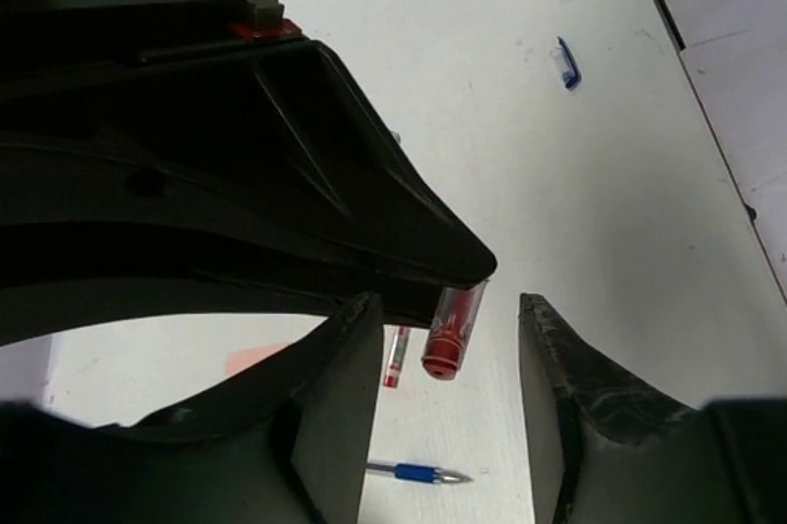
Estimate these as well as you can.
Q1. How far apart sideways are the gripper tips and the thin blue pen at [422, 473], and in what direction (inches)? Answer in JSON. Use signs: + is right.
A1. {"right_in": -1.1}

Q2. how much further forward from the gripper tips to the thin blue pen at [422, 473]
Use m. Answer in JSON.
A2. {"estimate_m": 0.052}

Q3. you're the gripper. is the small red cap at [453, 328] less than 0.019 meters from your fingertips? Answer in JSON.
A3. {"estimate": true}

